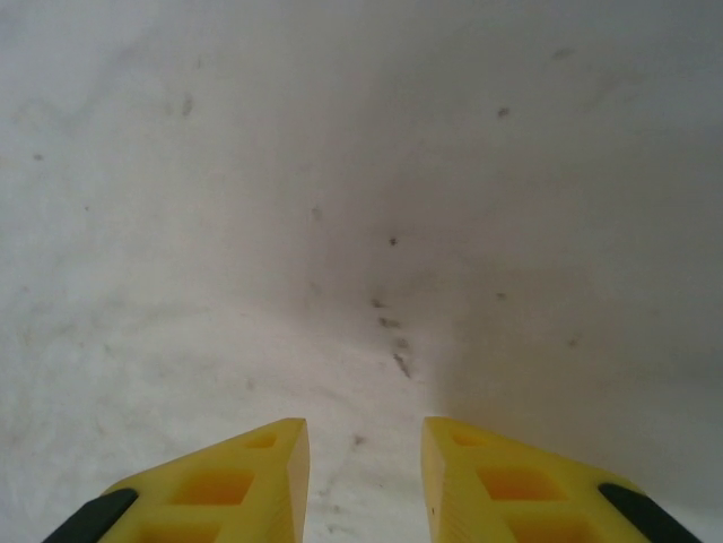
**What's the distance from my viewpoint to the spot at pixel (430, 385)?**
10.3 cm

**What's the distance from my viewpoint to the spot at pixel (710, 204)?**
6.6 cm

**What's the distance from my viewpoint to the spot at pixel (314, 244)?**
10.4 cm

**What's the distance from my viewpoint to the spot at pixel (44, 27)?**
11.9 cm

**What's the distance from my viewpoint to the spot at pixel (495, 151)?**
7.8 cm

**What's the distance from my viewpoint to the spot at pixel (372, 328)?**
10.5 cm

